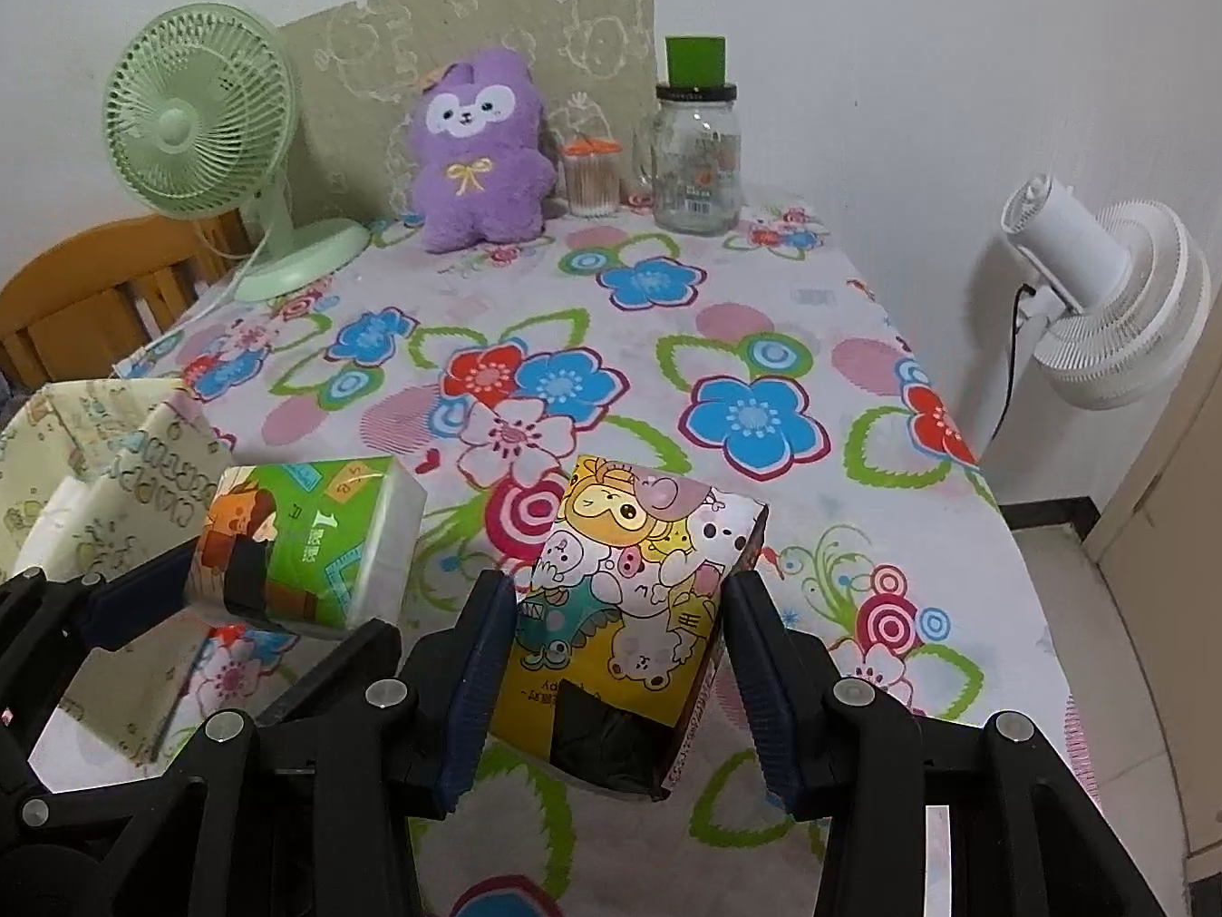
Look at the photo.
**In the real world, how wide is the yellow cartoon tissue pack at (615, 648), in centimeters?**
4.5 cm

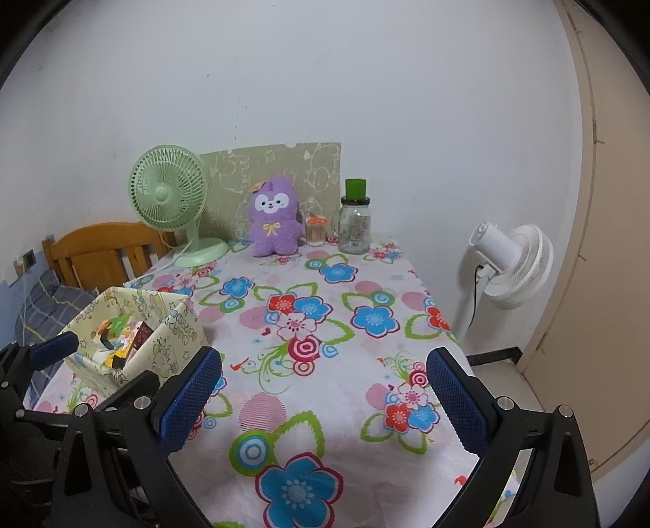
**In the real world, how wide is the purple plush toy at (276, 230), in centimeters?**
12.4 cm

